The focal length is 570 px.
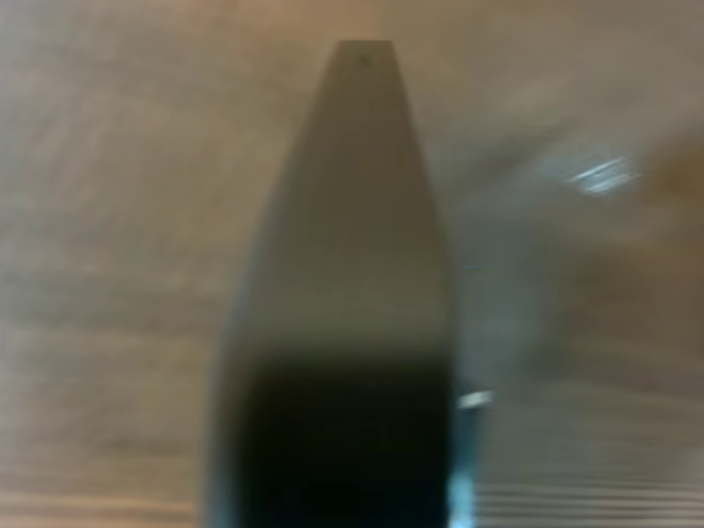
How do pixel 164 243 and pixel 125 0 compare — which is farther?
pixel 164 243

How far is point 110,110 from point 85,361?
0.225ft

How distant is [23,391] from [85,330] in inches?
0.92

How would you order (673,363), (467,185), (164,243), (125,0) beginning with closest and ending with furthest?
1. (125,0)
2. (164,243)
3. (467,185)
4. (673,363)

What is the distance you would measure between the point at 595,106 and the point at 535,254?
0.05 meters

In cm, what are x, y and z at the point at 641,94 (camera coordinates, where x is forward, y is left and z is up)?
(18.8, -9.7, 5.7)

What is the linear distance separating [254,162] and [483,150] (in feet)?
0.23

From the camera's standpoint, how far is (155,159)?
0.15 m

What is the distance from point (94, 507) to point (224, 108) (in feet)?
0.41

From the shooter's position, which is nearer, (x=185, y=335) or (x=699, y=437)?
(x=185, y=335)

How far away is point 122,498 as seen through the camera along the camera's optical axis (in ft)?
0.57

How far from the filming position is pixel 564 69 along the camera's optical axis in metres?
0.18

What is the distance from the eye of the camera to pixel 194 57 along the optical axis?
0.469ft

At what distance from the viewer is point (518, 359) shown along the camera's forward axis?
206mm

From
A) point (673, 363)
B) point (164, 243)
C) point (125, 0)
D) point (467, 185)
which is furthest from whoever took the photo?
point (673, 363)

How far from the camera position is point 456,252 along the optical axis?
0.18 meters

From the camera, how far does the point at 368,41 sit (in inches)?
6.11

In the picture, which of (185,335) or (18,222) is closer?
(18,222)

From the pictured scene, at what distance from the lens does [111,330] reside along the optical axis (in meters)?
0.16

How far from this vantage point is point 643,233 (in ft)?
0.68

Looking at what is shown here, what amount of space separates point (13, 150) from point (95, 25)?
3.6cm

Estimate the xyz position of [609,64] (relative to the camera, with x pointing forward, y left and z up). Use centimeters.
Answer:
(18.1, -8.4, 6.5)

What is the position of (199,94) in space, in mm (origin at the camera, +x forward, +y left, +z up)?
(146, 39, 44)
